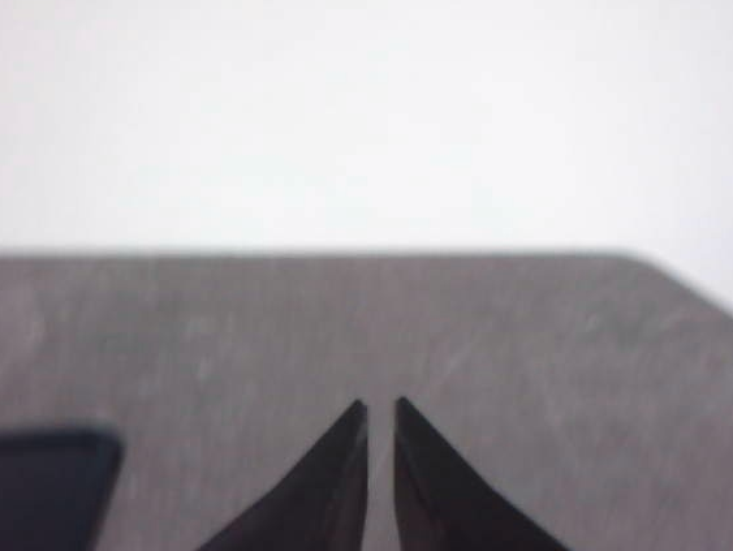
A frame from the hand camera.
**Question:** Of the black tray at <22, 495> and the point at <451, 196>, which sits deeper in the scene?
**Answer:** point at <451, 196>

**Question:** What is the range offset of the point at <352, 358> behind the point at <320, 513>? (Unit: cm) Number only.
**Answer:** 44.1

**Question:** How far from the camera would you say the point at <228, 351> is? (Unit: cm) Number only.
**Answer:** 51.9

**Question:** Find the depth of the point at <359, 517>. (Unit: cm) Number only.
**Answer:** 10.7

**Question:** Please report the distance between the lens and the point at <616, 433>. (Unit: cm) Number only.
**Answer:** 44.2

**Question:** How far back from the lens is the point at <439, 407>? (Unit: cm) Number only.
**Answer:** 45.9

